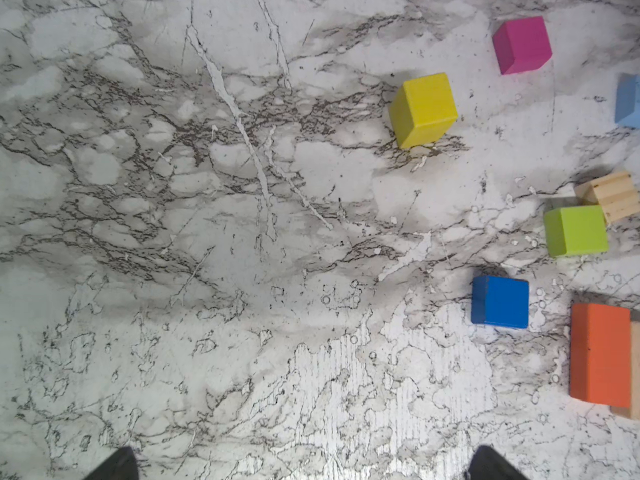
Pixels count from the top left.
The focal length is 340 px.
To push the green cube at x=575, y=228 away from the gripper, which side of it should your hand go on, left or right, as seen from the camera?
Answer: left
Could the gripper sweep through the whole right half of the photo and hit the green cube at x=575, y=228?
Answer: yes
